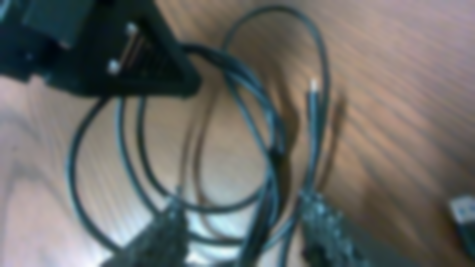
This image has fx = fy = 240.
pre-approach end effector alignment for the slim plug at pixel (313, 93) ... Right 6 cm, then up 2 cm
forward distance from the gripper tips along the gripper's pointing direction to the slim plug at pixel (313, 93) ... 10 cm
